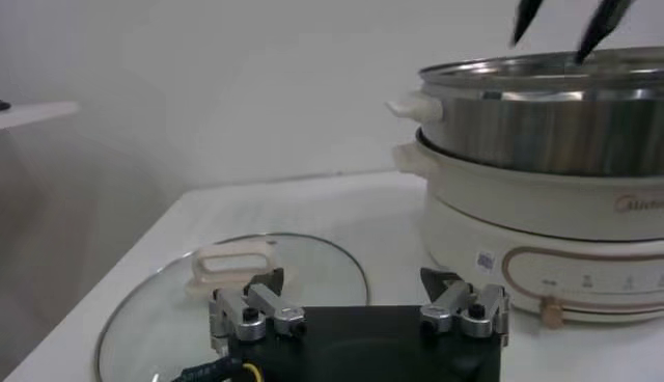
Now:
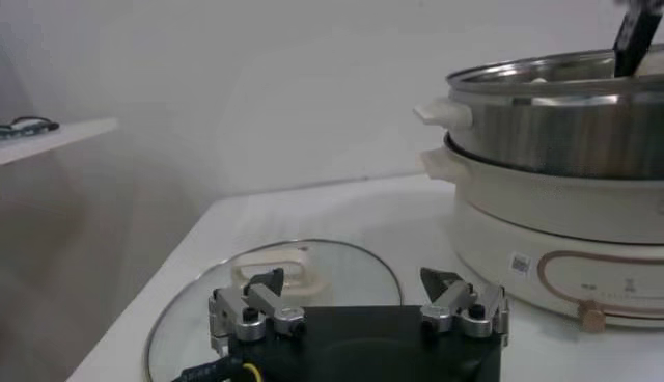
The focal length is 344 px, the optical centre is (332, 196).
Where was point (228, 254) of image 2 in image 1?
[193, 247]
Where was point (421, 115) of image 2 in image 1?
[393, 108]
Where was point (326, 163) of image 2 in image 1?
[300, 157]
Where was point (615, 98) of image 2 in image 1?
[580, 94]
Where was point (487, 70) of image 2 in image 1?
[461, 66]
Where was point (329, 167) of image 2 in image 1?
[303, 161]
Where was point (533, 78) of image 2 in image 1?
[504, 76]
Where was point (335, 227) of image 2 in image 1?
[306, 221]
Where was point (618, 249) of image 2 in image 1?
[579, 246]
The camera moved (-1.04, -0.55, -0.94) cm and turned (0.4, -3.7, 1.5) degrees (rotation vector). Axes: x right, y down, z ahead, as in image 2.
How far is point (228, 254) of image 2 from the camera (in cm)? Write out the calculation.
Same point in image 1: (193, 247)
Lens distortion: small
Corrected for the turn = (193, 247) rotated by (-0.4, 3.7, -1.5) degrees = (219, 251)
Shift in x = 219 − 228 = -9 px, too small to triangulate
Depth by eye ≈ 53.2 cm
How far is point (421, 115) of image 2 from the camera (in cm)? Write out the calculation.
Same point in image 1: (393, 108)
Lens distortion: small
Corrected for the turn = (393, 108) rotated by (-0.4, 3.7, -1.5) degrees = (414, 108)
Shift in x = 414 − 421 = -7 px, too small to triangulate
Depth by eye ≈ 35.1 cm
